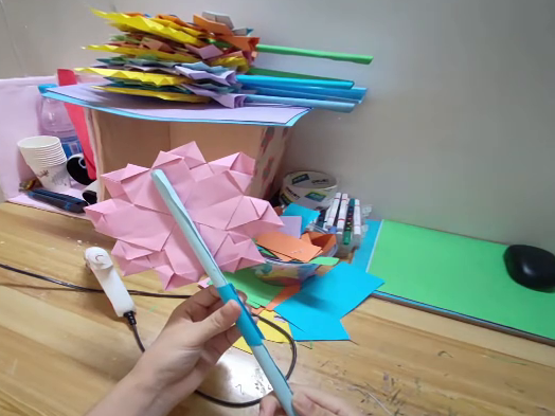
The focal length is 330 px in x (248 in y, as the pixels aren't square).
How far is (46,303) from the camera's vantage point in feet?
1.111

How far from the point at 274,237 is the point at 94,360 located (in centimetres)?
27.7

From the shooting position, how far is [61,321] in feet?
1.047

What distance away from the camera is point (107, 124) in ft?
1.415

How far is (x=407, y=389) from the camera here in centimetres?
33.2

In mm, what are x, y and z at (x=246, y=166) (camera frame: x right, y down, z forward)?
(-24, -39, 250)

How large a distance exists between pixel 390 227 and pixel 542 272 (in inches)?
7.52

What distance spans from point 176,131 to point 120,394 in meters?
0.536

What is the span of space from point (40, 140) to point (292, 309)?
21.62 inches

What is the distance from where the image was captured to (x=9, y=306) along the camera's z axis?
12.82 inches

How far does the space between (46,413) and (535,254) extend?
63.0 centimetres

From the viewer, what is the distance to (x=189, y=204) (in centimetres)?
24.1

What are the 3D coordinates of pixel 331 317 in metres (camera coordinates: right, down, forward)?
(0.062, 0.172, 0.397)

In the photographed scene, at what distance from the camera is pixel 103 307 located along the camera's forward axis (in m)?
0.352

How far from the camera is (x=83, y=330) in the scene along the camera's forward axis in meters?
0.315

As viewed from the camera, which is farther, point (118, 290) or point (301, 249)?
point (301, 249)

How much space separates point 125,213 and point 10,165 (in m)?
0.464

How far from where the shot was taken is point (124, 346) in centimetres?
30.7

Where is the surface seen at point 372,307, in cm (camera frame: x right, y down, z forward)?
(11.3, 16.4, 42.7)
